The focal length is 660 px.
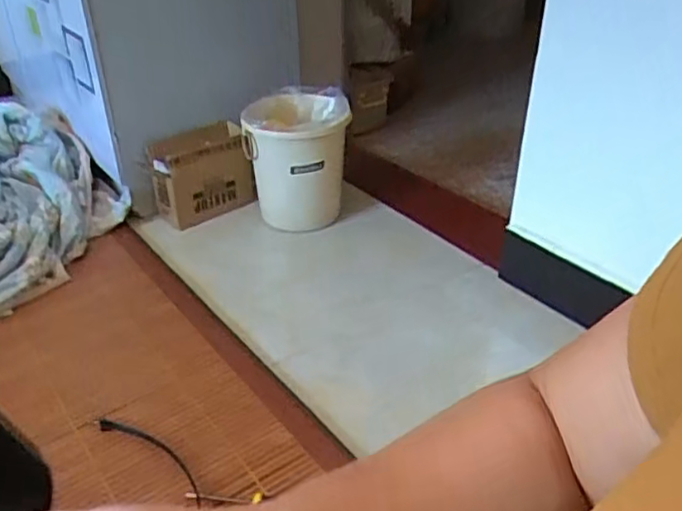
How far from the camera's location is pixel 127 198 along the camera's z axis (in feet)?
5.251

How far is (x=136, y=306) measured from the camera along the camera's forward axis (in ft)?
4.330

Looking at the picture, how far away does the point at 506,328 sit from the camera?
1258mm

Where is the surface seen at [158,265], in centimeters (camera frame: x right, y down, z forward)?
(-40.7, 2.1, 144.4)

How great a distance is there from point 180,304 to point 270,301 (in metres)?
0.211

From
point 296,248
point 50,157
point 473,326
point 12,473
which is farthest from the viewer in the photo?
point 50,157

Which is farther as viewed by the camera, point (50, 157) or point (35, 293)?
point (50, 157)

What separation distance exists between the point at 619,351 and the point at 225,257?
1251 millimetres

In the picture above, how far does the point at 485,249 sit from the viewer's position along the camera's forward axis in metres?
1.709

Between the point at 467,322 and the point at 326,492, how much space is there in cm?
95.9

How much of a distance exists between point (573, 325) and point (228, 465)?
72.4cm

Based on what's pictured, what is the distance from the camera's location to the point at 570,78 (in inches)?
42.34

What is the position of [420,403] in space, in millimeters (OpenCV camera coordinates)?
(144, 267, 1198)

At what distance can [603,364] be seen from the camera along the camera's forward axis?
1.108 feet

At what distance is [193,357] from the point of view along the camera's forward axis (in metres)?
1.126

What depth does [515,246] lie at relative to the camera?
4.125ft

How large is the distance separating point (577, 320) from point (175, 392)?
2.511 ft

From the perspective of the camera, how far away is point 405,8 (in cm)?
170.9

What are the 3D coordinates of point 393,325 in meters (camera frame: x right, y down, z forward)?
(0.095, 0.128, 1.205)

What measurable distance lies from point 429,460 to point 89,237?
1.335m

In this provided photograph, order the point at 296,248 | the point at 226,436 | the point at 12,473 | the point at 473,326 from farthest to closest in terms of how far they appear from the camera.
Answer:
the point at 296,248
the point at 473,326
the point at 226,436
the point at 12,473

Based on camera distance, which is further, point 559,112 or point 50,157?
point 50,157
